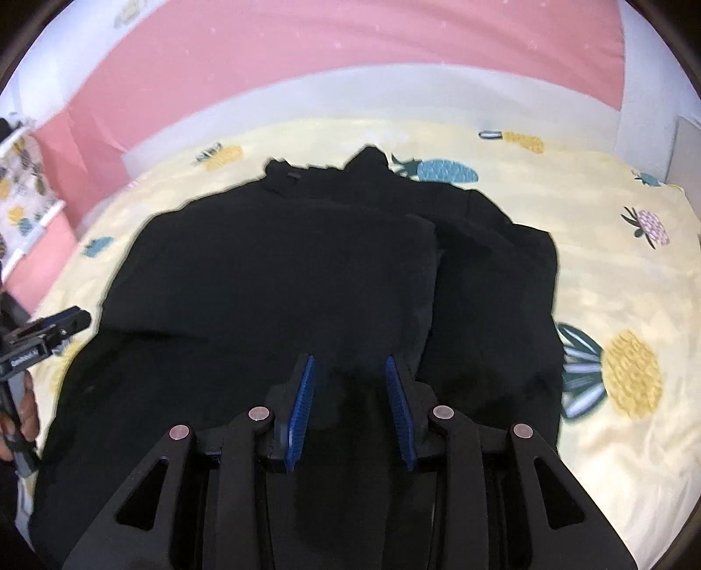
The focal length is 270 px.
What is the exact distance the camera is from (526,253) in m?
0.193

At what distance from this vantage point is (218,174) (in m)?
0.506

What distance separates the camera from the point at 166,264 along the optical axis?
226 mm

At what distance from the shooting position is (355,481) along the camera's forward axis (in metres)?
0.128

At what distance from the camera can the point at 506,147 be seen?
431 mm

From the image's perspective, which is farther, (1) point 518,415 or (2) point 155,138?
(2) point 155,138

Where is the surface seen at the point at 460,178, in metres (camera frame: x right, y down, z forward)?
(0.178, -0.190, 0.376)

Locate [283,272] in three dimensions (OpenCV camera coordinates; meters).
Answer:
(-0.046, -0.018, 0.189)

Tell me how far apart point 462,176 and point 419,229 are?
0.274 meters

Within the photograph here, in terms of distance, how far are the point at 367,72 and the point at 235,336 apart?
2.025 feet

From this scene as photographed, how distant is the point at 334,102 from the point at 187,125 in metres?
0.463

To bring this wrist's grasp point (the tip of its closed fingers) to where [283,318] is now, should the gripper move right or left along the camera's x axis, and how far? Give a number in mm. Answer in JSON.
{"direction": "left", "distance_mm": 44}

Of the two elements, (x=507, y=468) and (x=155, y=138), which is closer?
(x=507, y=468)

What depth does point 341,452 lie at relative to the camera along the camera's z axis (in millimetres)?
141

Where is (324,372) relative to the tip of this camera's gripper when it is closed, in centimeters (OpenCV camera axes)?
(-1.5, 0.8, 3.0)

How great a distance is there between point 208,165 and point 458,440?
714 mm

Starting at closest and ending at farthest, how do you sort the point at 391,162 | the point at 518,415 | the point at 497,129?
the point at 518,415, the point at 391,162, the point at 497,129

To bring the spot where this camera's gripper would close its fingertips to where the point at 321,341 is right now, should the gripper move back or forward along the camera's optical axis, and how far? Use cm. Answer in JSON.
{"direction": "forward", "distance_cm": 3.5}

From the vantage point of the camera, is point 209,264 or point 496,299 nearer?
point 496,299

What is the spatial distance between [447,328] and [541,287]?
0.309 feet

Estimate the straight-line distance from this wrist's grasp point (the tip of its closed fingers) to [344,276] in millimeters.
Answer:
72

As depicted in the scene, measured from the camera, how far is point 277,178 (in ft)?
1.094

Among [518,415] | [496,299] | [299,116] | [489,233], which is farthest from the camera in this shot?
[299,116]

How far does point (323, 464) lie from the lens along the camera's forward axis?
13.6 centimetres

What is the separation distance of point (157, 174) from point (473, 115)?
2.981ft

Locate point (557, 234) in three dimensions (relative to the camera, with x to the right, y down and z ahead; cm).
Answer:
(27.8, -8.5, 27.5)

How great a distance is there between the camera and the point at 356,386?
0.158 metres
